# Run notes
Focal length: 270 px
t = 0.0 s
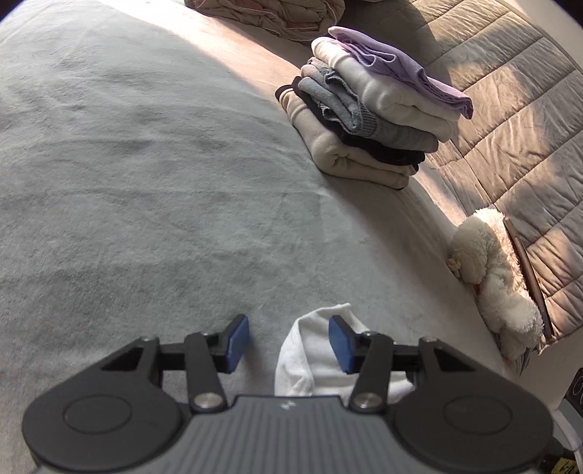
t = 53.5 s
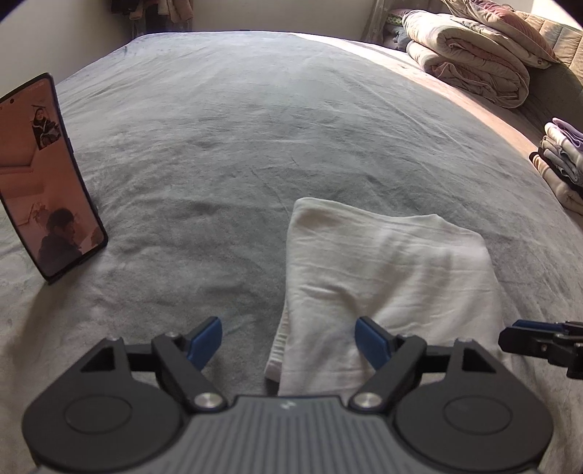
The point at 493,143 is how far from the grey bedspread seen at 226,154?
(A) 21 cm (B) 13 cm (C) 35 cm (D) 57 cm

D

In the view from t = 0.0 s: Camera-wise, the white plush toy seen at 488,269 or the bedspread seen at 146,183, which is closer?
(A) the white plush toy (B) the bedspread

B

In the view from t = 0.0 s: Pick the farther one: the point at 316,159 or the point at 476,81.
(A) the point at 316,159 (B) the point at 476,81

B

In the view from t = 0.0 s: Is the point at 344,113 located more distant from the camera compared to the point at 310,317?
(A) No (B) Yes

B

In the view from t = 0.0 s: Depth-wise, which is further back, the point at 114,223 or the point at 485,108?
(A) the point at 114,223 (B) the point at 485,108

B

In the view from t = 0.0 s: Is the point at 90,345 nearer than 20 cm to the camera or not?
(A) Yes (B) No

A

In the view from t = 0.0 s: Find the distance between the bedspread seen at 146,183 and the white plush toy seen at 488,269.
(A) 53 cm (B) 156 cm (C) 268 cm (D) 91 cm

A

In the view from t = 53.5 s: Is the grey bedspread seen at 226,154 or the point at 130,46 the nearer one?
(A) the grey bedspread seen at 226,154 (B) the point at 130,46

A

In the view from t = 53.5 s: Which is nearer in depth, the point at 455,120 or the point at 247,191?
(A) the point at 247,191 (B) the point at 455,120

A

